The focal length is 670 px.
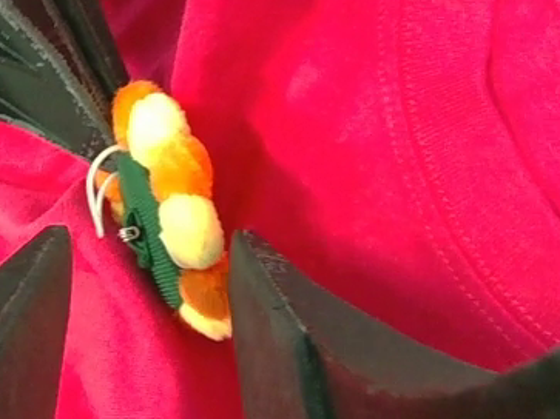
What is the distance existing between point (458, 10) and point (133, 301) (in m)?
0.106

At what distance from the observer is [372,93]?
0.162 meters

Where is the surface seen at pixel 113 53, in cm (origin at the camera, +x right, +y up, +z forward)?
(-4.3, 4.1, 16.8)

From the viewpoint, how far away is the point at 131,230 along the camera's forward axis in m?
0.171

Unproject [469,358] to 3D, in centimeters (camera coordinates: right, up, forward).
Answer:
(3.9, -3.1, 15.2)

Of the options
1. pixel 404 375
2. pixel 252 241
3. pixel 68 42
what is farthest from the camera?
pixel 68 42

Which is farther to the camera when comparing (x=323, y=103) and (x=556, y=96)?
(x=323, y=103)

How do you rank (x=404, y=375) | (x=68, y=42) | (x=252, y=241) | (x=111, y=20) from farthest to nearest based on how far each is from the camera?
(x=111, y=20) > (x=68, y=42) > (x=252, y=241) > (x=404, y=375)

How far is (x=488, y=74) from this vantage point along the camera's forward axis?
150 millimetres

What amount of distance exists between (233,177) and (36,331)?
9.2 cm

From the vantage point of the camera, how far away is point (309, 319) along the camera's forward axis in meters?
0.094

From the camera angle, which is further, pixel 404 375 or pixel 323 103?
pixel 323 103

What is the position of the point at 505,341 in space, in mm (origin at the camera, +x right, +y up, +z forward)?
(45, -26, 148)

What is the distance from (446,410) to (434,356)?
38mm

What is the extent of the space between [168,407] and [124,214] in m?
0.050

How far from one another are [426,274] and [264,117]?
2.21 inches

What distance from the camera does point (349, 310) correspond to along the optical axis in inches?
3.92

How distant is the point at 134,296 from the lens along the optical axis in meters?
0.175

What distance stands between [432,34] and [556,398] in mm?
129

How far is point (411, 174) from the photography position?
0.515 feet

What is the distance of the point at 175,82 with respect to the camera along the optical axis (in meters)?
0.176

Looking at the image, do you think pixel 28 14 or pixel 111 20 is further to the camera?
pixel 111 20

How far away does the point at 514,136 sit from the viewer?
0.484 feet
